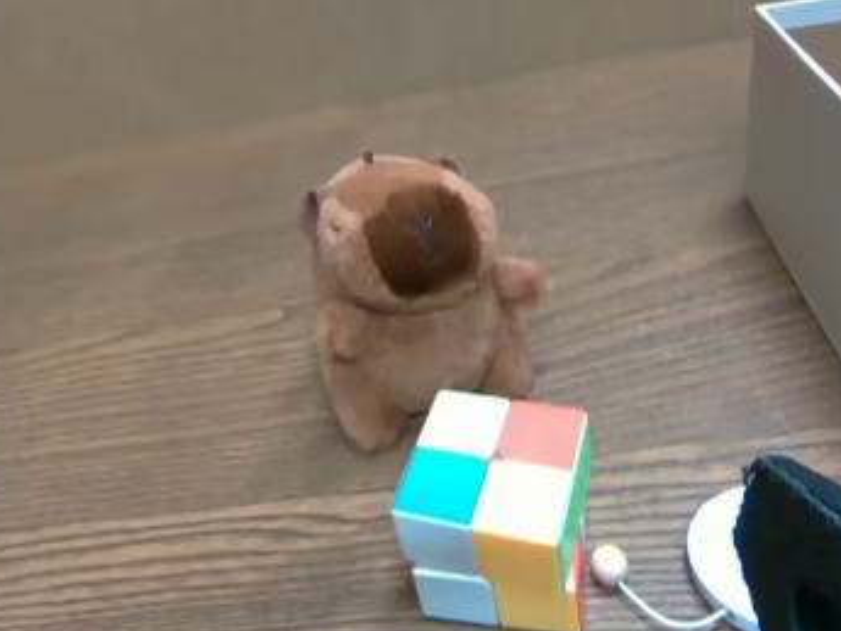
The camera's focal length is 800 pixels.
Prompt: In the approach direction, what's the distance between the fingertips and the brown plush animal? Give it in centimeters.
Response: 16.4 centimeters

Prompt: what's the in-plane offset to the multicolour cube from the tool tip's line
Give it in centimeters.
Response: Right: 4.0 centimeters; down: 10.3 centimeters

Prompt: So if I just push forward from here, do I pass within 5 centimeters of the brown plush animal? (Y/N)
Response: N

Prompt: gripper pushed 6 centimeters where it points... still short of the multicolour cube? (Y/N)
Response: Y

